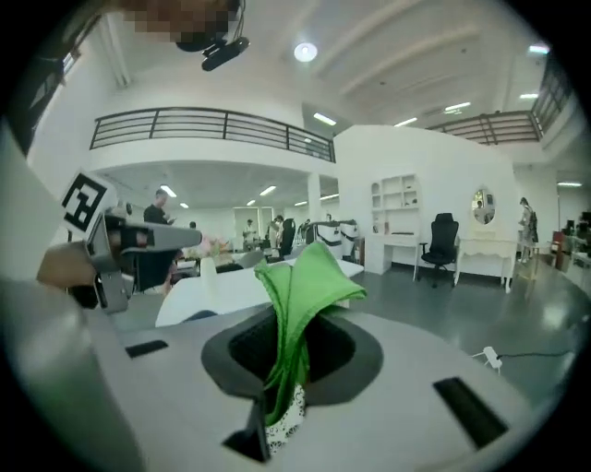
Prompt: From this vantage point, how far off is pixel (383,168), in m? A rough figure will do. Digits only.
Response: 2.4

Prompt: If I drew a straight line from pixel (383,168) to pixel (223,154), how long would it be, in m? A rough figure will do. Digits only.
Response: 3.1

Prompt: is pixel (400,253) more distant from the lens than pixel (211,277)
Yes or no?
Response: Yes.

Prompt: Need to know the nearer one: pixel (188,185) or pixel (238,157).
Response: pixel (238,157)

